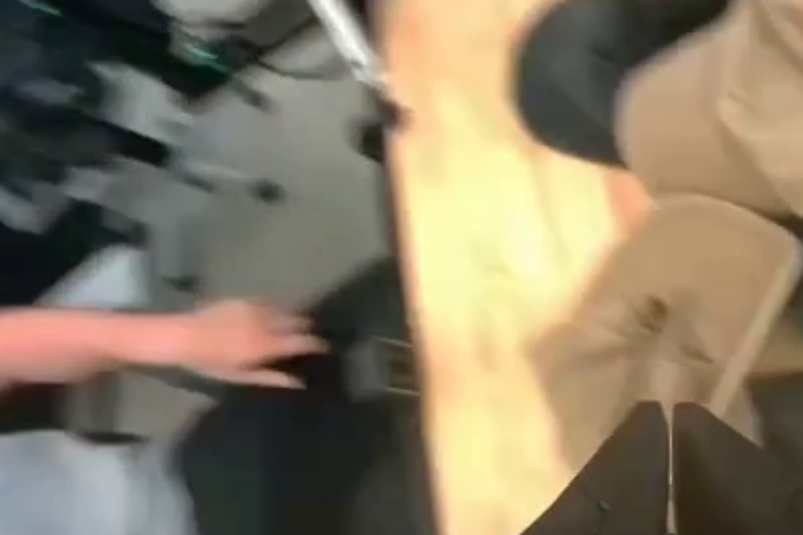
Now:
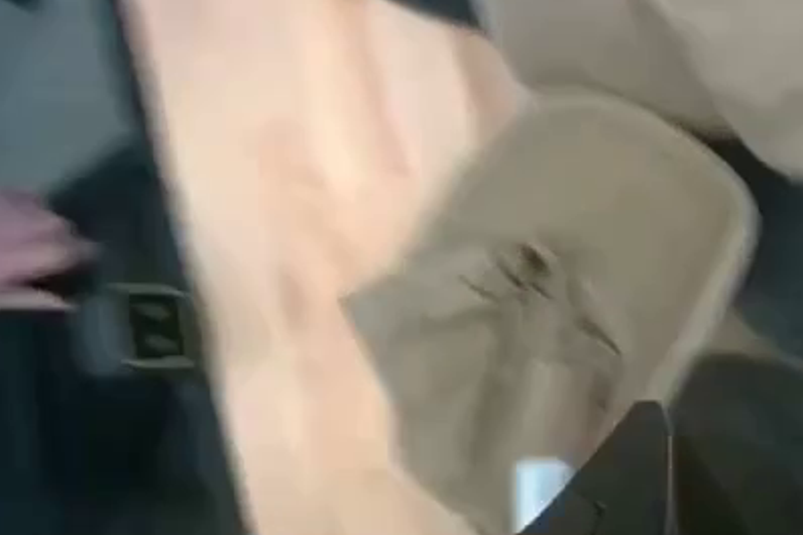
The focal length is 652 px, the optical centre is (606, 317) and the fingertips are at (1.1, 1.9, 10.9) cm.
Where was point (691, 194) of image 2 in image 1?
[757, 248]
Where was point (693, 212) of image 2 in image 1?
[758, 259]
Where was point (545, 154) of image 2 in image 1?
[665, 236]
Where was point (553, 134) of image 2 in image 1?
[669, 222]
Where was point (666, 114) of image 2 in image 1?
[747, 205]
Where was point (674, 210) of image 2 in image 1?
[747, 261]
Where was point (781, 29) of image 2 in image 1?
out of view
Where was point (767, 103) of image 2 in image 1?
[802, 181]
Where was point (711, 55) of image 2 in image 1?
[766, 156]
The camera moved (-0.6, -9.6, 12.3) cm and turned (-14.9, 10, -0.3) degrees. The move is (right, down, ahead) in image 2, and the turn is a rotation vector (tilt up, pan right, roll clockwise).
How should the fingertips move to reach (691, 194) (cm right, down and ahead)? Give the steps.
Match in image 1: (757, 248)
Lens distortion: small
With the camera's turn undone = (757, 248) rotated by (14.9, -10, 0.3) degrees = (647, 72)
Disparity in y = 72 - 194 = -122 px
Pixels from centre = 72 - 317 = -245 px
Depth = (focal length · move down - pixels from centre · move ahead) / disparity = (652 · (-9.6) - (-245) · 12.3) / (-122) = (-6259.2 - (-3013.5)) / (-122) = -3245.7 / (-122) = 26.6 cm
Right of the camera = (x - centre x) · depth / focal length = (691 - 606) · 26.6 / 652 = 3.5 cm
Down from the camera = (y - centre y) · depth / focal length = (194 - 317) · 26.6 / 652 = -5.0 cm
From the fingertips = (right, down, depth) - fingertips = (3.5, -5.0, 26.6) - (1.1, 1.9, 10.9) = (2.4, -6.9, 15.7) cm
If I closed now, would that point be between the fingertips? no
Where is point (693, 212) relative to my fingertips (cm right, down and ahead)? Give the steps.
Match in image 1: (758, 259)
Lens distortion: small
With the camera's turn undone = (758, 259) rotated by (14.9, -10, 0.3) degrees = (647, 84)
Disparity in y = 84 - 212 = -128 px
Pixels from centre = 84 - 317 = -233 px
Depth = (focal length · move down - pixels from centre · move ahead) / disparity = (652 · (-9.6) - (-233) · 12.3) / (-128) = (-6259.2 - (-2865.9)) / (-128) = -3393.3 / (-128) = 26.5 cm
Right of the camera = (x - centre x) · depth / focal length = (693 - 606) · 26.5 / 652 = 3.5 cm
Down from the camera = (y - centre y) · depth / focal length = (212 - 317) · 26.5 / 652 = -4.3 cm
From the fingertips = (right, down, depth) - fingertips = (3.5, -4.3, 26.5) - (1.1, 1.9, 10.9) = (2.4, -6.2, 15.6) cm
If I closed now, would that point be between the fingertips? no
